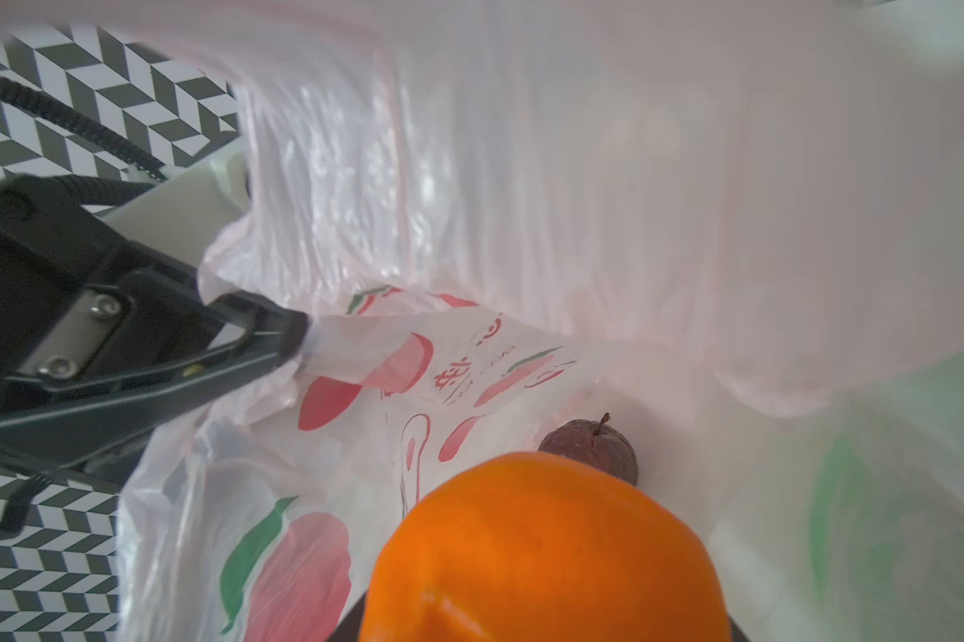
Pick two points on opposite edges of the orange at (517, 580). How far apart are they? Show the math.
Actual size ≈ 5.8 cm
Edges: (371, 580), (717, 580)
Apparent size = 717 - 371 = 346 px
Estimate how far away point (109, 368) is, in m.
0.110
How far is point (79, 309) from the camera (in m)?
0.112
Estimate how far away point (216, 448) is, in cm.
10.7
